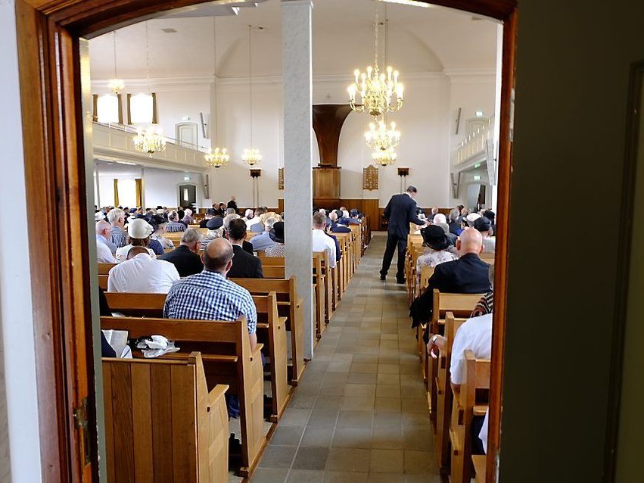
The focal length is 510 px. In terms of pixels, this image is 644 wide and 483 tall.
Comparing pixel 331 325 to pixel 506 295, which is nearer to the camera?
pixel 506 295

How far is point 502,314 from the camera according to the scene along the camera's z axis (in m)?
1.15

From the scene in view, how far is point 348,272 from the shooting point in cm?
833

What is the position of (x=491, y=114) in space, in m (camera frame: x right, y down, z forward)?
(5.70, -4.26, 17.05)

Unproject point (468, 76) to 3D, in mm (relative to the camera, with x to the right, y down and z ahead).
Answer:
(4908, -5526, 17063)

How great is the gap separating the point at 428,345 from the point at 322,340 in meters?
1.95

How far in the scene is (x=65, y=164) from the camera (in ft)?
4.24

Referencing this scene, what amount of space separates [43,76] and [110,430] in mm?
1500

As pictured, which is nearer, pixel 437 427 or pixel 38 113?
pixel 38 113

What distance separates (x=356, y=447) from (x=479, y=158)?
11408 mm

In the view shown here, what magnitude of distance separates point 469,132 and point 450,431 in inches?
630

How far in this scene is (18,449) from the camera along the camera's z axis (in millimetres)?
1350

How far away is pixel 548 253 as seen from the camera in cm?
83

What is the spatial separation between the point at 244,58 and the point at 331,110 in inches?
142

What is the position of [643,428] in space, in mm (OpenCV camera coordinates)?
(502, 291, 789)

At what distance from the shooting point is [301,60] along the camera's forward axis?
4.48 meters

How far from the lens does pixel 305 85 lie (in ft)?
14.8

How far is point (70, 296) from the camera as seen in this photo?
51.9 inches

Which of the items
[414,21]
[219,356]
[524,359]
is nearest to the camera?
[524,359]

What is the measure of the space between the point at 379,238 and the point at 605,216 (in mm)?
16807

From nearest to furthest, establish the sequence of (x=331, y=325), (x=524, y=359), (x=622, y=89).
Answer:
(x=622, y=89), (x=524, y=359), (x=331, y=325)

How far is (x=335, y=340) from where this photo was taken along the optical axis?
535 centimetres
